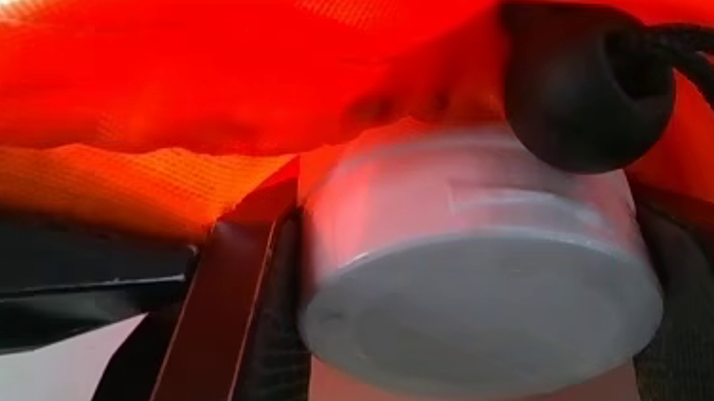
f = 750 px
Query: Looking at the picture, what's the actual width of the white tube? Measure in centimetres. Round it. Digits only.
Result: 3
Query: From the camera, how far is the white tube? Measure in centimetres. Round it. Digits only.
Result: 7
